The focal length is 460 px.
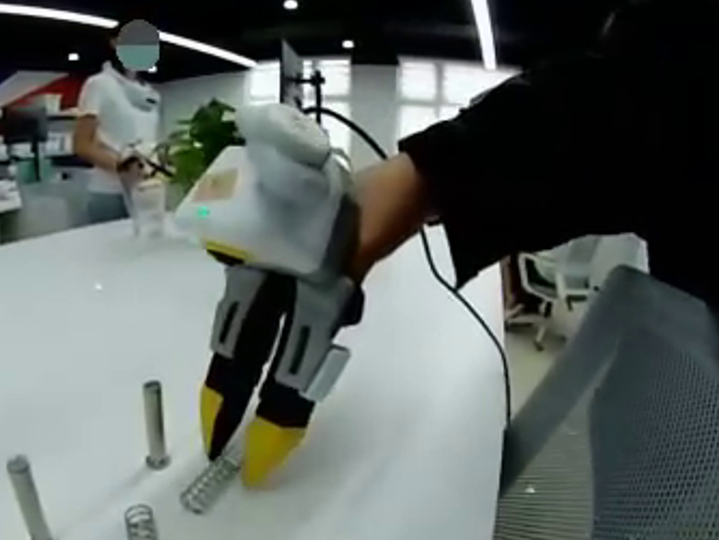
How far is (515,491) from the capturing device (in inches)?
11.14

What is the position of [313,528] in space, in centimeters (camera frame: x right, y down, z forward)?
(-2.0, 14.1, 22.1)

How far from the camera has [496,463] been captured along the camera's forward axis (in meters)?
0.31

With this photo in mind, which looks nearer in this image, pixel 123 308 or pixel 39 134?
pixel 123 308

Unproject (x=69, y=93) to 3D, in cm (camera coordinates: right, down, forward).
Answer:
(-363.2, -264.5, 497.7)

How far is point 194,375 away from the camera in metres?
0.38

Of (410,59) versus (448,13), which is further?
(410,59)

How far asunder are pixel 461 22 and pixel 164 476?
539.6cm

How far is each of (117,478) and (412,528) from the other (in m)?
0.18

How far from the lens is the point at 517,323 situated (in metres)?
3.56

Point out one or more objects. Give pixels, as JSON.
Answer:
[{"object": "mesh chair", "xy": [674, 482]}]

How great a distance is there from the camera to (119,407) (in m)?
0.31

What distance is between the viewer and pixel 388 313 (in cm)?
63.6

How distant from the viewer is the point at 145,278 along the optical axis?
68.8cm

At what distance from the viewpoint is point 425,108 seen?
523.8 centimetres

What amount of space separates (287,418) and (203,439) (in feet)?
0.22

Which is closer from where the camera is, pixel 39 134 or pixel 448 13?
pixel 39 134

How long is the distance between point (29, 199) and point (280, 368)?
3218 millimetres
